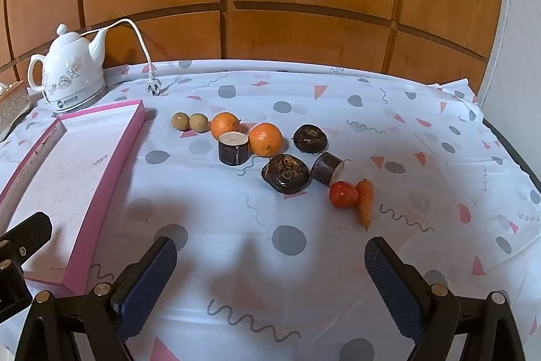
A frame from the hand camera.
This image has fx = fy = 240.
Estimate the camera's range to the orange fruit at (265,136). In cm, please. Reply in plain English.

Seen from the camera, the orange fruit at (265,136) lies at a depth of 27.8 centimetres.

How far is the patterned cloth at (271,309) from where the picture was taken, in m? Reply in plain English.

The patterned cloth at (271,309) lies at roughly 0.155 metres from the camera.

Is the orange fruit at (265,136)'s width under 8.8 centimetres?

Yes

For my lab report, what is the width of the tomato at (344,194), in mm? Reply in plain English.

Edge to edge, the tomato at (344,194) spans 30 millimetres.

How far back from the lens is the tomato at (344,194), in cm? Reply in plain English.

The distance between the lens and the tomato at (344,194) is 23.1 centimetres.

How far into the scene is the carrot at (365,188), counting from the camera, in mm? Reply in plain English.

In camera coordinates, the carrot at (365,188) has a depth of 239 millimetres.

